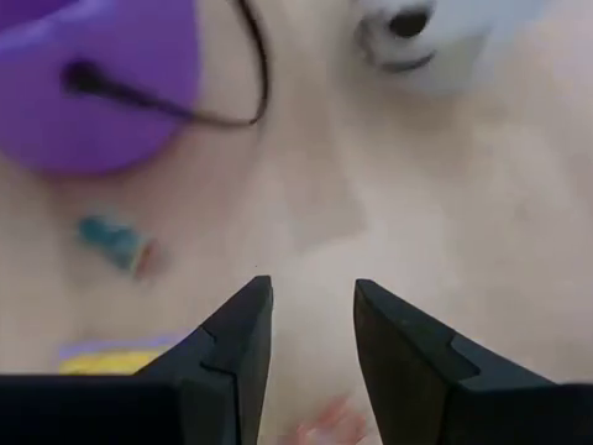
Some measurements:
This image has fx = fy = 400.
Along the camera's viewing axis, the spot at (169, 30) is 17.9 centimetres out.
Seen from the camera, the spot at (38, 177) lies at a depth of 26.0 centimetres.
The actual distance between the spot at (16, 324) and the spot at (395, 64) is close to 29.0 centimetres.
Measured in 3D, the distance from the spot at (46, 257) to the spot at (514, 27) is 30.6 centimetres.
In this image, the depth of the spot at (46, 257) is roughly 24.3 centimetres.
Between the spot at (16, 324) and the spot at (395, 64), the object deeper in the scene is the spot at (395, 64).
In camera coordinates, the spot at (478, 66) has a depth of 26.0 centimetres.
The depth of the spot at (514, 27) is 22.4 centimetres.
